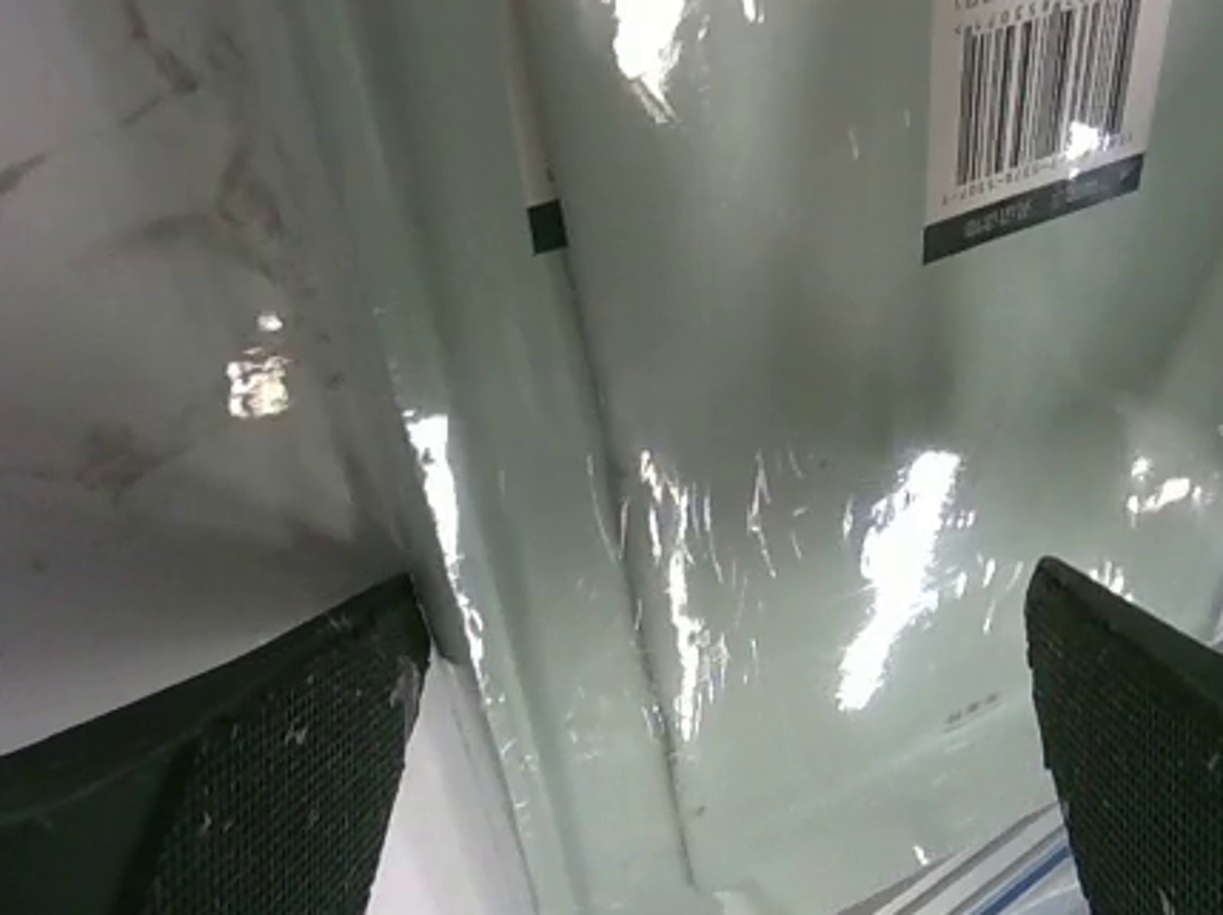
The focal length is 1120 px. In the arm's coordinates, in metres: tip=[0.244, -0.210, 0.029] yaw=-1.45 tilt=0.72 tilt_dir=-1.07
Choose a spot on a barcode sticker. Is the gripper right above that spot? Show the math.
Barcode sticker: pixel (1047, 44)
Going straight down, the gripper lands at: (714, 579)
Offset right in the image: about 0.038 m
Offset up in the image: about 0.067 m
Image right, in the arm's axes = (cos(yaw), sin(yaw)) = (cos(-1.45), sin(-1.45)) = (0.121, -0.993)
Image up, in the arm's axes = (-sin(yaw), cos(yaw)) = (0.993, 0.121)
Move = offset right * image right + offset up * image up = 0.038 * (0.121, -0.993) + 0.067 * (0.993, 0.121) = (0.071, -0.030) m
Goal = tip + move = (0.244, -0.210) + (0.071, -0.030) = (0.315, -0.240) m
Distance to move = sqrt(0.071^2 + (-0.030)^2) = 0.077 m
Lined up (within 0.02 m)? 0.077 >= 0.02, so no
